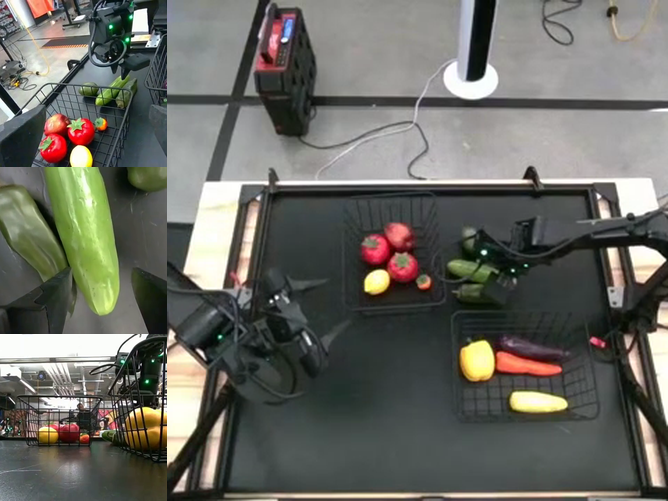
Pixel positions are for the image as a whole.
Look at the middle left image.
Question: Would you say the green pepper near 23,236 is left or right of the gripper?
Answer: For the green pepper near 23,236, it's left.

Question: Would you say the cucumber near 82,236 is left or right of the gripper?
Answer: For the cucumber near 82,236, it's left.

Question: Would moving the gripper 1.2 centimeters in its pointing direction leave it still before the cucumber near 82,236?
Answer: Yep

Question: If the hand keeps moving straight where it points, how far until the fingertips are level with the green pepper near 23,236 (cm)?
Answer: About 2.4 centimeters.

